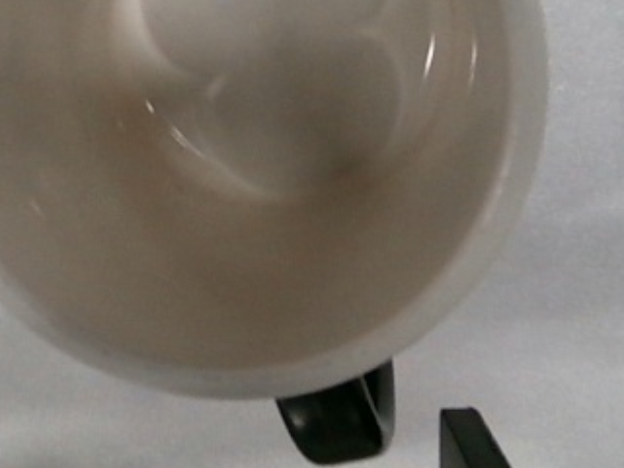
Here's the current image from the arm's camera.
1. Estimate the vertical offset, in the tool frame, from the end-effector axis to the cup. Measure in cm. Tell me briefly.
Looks like 7.9 cm up.
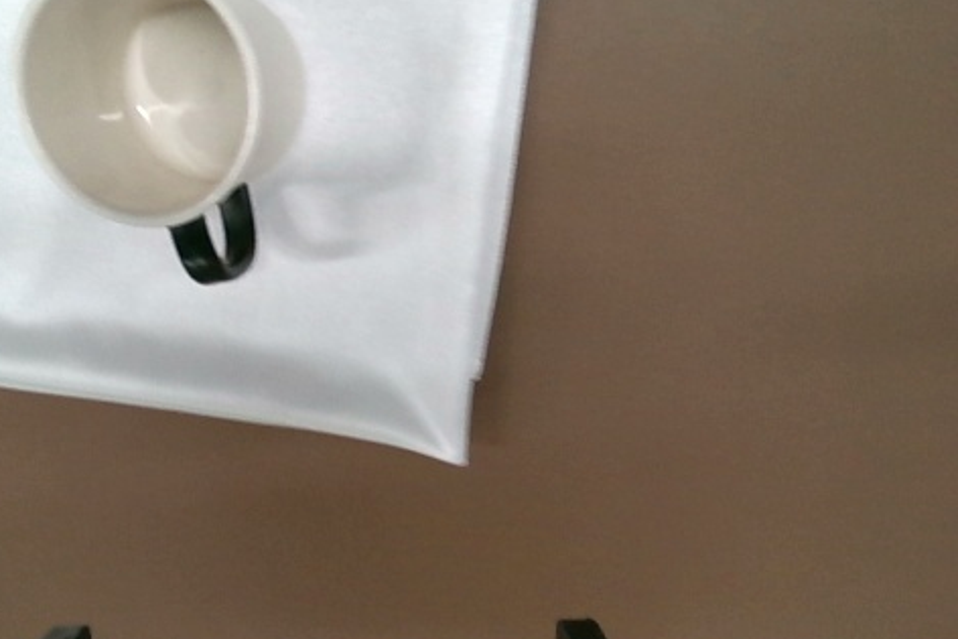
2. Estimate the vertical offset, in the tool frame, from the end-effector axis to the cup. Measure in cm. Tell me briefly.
Looks like 15.5 cm up.
